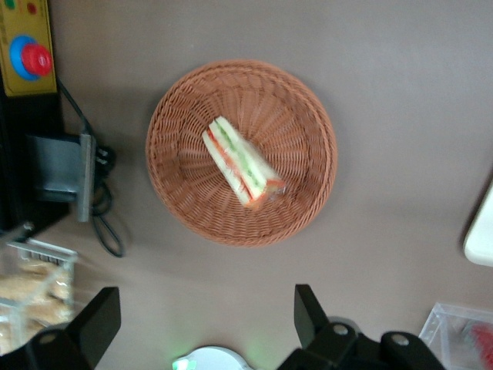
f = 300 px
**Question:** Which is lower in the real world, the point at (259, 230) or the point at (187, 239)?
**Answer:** The one that's lower is the point at (187, 239).

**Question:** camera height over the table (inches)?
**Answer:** The camera is 19.2 in above the table.

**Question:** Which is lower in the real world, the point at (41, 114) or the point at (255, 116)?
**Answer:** Of the point at (41, 114) and the point at (255, 116), the point at (255, 116) is lower.

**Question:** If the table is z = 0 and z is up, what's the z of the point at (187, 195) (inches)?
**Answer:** Measured up from the table, the point at (187, 195) is at 0.9 in.

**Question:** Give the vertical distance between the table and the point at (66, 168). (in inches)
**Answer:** The point at (66, 168) is 2.5 in above the table.

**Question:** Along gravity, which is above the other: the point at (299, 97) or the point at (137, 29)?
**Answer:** The one that's higher is the point at (299, 97).

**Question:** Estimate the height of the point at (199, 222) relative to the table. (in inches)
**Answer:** The point at (199, 222) is 1.8 in above the table.

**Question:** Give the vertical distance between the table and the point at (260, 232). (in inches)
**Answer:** The point at (260, 232) is 1.7 in above the table.

